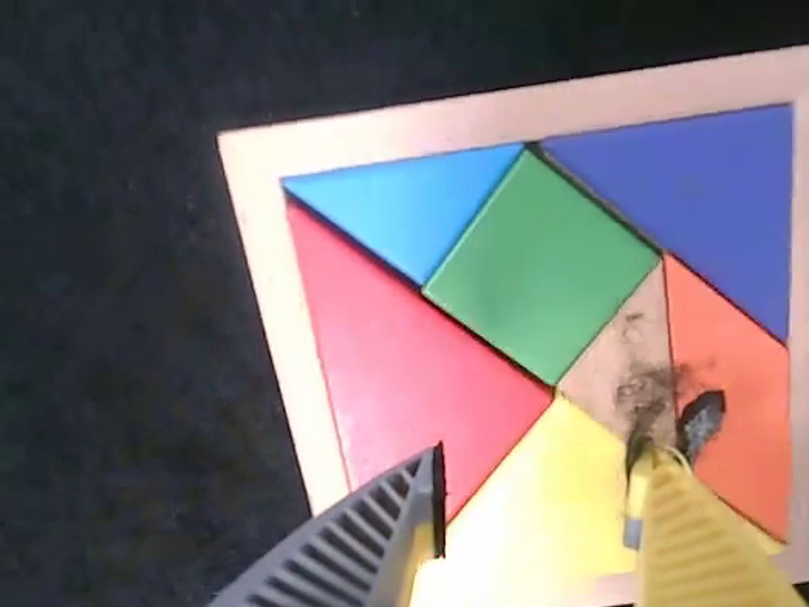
Q1. If the red triangle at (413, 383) and the small green block at (545, 267) were swept rightward together in the camera's view, which of the small green block at (545, 267) or the red triangle would be at the back, liable to be bumped from behind?
A1. the red triangle

Q2. To centre the small green block at (545, 267) by trimming the frame, which side should I trim, left or right?
A2. left

Q3. Does a band rising from the image's bottom edge touch the red triangle before it touches the small green block at (545, 267)?
A3. yes

